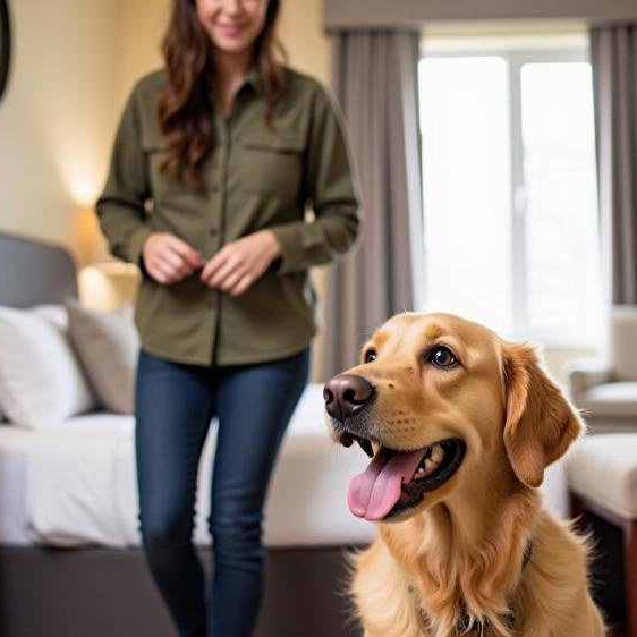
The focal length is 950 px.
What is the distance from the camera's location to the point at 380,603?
1.39 metres

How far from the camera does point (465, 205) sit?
6213mm

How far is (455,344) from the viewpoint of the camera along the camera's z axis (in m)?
1.31

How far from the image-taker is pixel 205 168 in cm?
211

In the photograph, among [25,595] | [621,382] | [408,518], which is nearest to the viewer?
[408,518]

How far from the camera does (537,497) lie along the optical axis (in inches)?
53.0

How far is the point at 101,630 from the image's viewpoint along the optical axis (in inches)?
95.9

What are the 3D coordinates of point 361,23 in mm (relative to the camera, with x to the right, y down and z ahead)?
(257, -1773, 5839)

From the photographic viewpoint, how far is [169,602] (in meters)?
2.01

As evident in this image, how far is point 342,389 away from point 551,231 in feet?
17.1

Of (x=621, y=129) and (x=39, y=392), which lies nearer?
(x=39, y=392)

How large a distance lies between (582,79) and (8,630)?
5.04 meters

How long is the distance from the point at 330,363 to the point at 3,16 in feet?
9.09

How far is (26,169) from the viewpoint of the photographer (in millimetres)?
4277

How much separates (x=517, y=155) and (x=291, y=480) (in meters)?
4.27

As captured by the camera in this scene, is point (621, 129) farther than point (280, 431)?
Yes

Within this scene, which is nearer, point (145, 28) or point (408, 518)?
point (408, 518)

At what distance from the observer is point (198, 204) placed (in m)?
2.10

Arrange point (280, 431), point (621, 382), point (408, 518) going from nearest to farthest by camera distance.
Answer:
point (408, 518)
point (280, 431)
point (621, 382)

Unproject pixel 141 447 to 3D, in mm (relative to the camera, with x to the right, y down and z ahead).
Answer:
(-372, 270, 1977)

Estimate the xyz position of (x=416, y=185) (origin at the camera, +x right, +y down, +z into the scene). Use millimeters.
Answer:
(611, -825, 5956)

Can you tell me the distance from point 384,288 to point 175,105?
3.86 metres

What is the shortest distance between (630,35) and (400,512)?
17.4 feet
